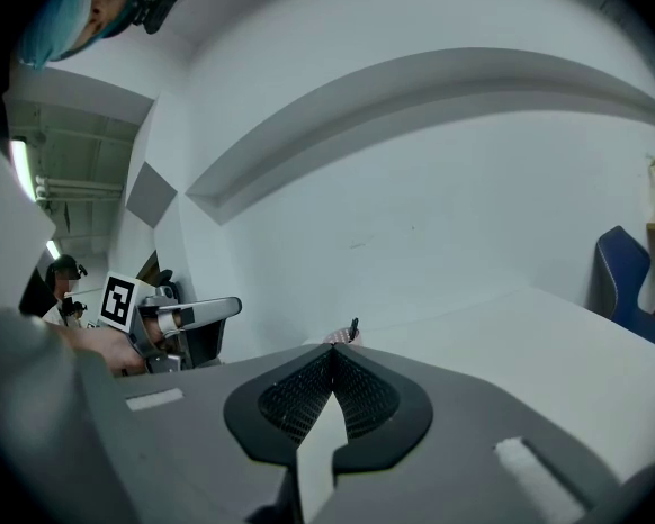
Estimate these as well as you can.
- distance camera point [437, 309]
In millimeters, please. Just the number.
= 444
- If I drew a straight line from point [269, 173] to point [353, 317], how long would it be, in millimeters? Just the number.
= 613
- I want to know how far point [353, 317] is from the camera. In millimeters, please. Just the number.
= 545
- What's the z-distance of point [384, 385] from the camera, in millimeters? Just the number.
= 62
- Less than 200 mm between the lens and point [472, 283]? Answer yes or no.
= no
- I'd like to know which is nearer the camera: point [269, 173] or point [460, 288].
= point [460, 288]
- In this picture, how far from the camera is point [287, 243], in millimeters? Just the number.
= 604
